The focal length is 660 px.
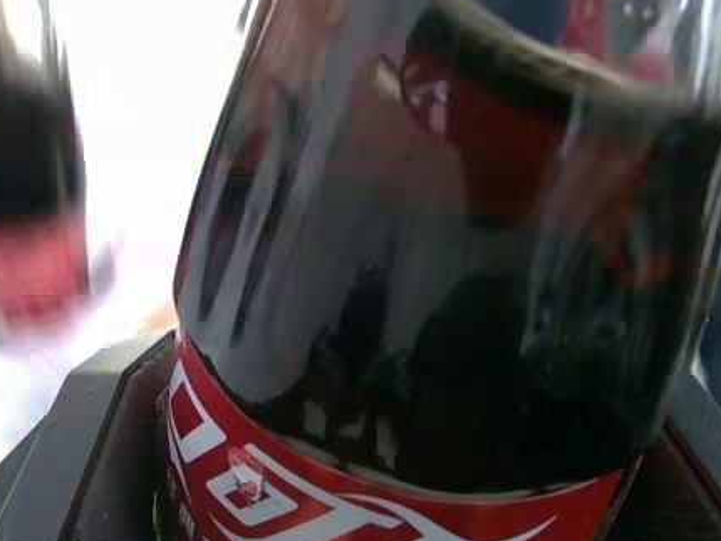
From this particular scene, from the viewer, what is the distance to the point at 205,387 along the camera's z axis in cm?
6.1

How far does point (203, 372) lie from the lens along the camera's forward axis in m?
0.06

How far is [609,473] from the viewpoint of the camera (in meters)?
0.06

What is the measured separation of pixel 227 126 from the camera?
0.205ft

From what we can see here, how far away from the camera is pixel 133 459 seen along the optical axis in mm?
69

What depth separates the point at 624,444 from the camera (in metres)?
0.06

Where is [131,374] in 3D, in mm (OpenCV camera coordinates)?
(-26, 12, 73)

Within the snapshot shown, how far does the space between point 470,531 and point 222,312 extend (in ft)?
0.10

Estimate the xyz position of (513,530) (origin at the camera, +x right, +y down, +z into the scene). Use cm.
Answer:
(1.4, 2.4, 6.0)

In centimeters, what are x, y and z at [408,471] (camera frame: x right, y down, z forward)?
(0.4, 1.7, 5.6)

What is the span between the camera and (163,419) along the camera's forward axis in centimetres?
7.4

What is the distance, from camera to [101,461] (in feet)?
0.20

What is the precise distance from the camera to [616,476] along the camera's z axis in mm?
64
